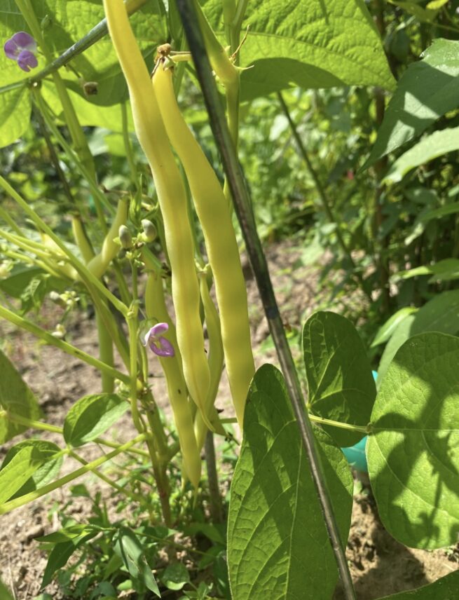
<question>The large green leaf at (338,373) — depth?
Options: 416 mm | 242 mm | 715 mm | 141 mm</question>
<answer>416 mm</answer>
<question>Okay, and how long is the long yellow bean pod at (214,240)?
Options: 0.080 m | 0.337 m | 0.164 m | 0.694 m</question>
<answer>0.164 m</answer>
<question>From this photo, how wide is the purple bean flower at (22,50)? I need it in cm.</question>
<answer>1.9 cm</answer>
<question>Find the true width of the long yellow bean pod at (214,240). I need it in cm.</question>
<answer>1.3 cm</answer>
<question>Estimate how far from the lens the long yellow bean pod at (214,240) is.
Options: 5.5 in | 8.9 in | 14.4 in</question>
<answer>14.4 in</answer>
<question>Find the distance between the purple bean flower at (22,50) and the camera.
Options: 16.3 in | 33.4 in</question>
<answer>16.3 in</answer>
